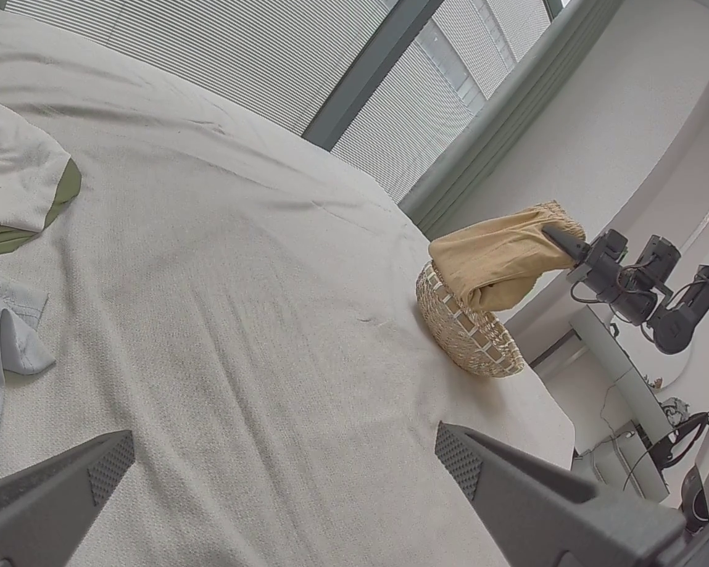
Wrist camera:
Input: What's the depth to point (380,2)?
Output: 110.1 cm
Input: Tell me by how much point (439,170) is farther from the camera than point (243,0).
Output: 95.0 cm
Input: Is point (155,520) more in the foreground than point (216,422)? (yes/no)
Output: yes
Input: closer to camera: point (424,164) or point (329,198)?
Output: point (329,198)
